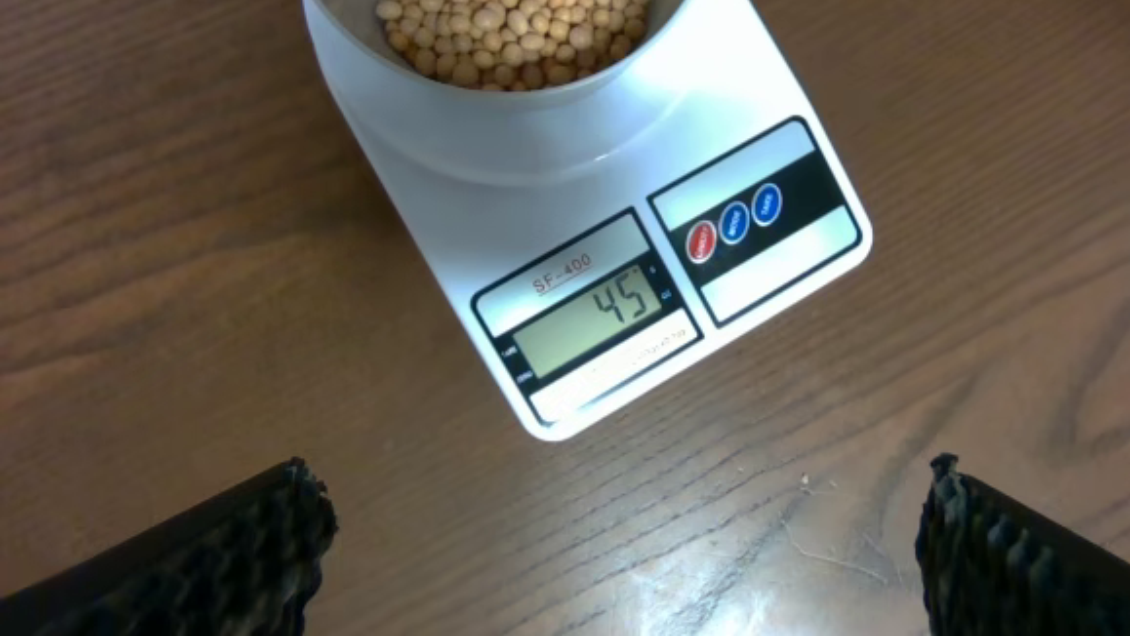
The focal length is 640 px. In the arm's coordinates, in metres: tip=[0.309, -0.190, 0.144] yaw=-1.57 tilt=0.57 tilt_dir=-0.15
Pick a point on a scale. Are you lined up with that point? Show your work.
Scale: pixel (783, 92)
Where the gripper would land: (591, 420)
Offset right in the picture ≈ 0.070 m
Offset up in the picture ≈ 0.122 m
Picture right, in the arm's axes = (cos(yaw), sin(yaw)) = (cos(-1.57), sin(-1.57)) = (0.001, -1.000)
Picture up, in the arm's axes = (-sin(yaw), cos(yaw)) = (1.000, 0.001)
Move = offset right · picture right + offset up · picture up = 0.070 · (0.001, -1.000) + 0.122 · (1.000, 0.001) = (0.122, -0.070) m
Target = tip + move = (0.309, -0.190) + (0.122, -0.070) = (0.431, -0.260) m
Length of the move = √(0.122² + (-0.070)²) = 0.141 m
Lined up (within 0.02 m)? 0.141 ≥ 0.02, so no
